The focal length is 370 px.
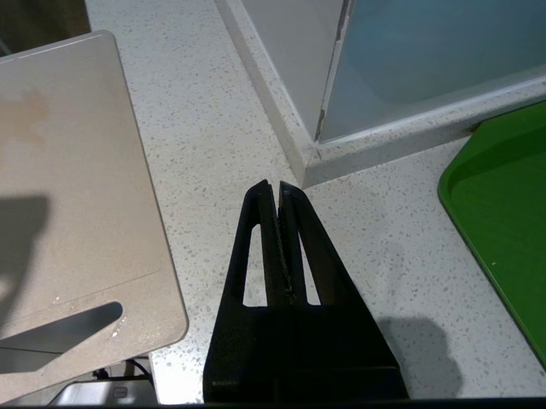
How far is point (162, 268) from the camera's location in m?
0.31

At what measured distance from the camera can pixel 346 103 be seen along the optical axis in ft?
0.96

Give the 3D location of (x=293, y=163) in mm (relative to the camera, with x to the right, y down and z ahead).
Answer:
(18, -38, 346)

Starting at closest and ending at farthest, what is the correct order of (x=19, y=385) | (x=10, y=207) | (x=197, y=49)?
(x=19, y=385) → (x=10, y=207) → (x=197, y=49)

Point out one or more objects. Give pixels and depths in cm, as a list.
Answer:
- green tray (536, 227): 33.7 cm
- counter (217, 114): 38.6 cm

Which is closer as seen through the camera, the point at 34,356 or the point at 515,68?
the point at 34,356

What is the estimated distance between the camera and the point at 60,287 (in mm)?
295

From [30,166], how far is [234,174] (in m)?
0.20

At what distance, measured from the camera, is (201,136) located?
1.221 ft

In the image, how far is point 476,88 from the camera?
1.160 ft

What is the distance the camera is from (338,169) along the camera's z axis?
343 mm

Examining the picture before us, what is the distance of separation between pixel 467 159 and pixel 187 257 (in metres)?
0.27

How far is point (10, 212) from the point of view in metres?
0.32

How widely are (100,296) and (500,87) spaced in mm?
410

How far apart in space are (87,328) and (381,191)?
0.925ft

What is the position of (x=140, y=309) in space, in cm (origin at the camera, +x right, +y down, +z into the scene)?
(-10.9, 8.6, 29.1)

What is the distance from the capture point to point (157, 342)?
11.10 inches

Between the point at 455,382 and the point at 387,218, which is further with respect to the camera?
the point at 387,218
